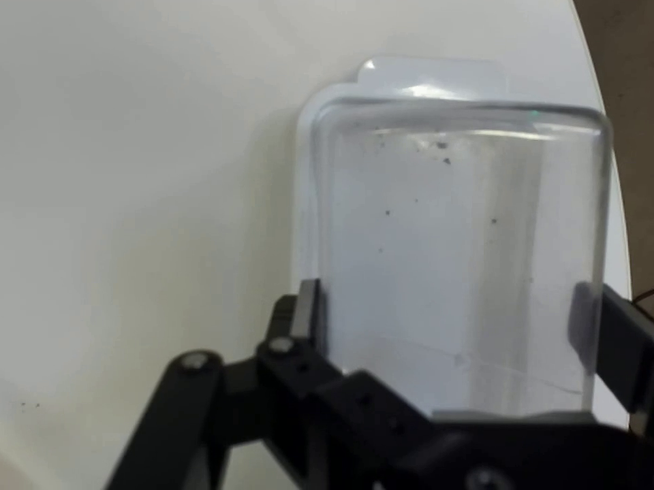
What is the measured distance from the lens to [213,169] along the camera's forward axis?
0.700 feet

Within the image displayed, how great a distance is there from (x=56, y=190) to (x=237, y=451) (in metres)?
0.140

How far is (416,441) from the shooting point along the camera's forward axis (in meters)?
0.082

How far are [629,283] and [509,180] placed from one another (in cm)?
7.4

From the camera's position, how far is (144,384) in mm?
230

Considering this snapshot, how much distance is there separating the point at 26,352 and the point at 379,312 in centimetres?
15.7

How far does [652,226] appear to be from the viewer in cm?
101.6

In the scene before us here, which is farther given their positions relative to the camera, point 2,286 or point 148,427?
point 2,286

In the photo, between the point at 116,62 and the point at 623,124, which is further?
the point at 623,124

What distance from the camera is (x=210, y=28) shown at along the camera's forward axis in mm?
204

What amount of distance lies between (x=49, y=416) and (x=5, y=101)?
138mm

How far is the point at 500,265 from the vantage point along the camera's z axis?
20.9cm

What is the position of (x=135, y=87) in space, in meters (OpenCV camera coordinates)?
(-0.077, -0.064, 0.208)

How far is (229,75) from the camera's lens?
207 mm

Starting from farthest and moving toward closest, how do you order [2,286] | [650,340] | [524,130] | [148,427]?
[2,286]
[524,130]
[650,340]
[148,427]

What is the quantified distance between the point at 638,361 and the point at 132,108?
200 mm

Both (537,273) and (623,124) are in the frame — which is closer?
(537,273)

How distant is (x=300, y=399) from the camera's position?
0.339 ft

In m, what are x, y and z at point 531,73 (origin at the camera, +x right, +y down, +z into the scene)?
(0.085, -0.071, 0.203)

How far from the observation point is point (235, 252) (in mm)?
220

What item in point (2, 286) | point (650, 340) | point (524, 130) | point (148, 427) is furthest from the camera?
point (2, 286)

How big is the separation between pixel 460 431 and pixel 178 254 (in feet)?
0.525

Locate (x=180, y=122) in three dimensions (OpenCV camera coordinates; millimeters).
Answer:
(-60, -51, 210)
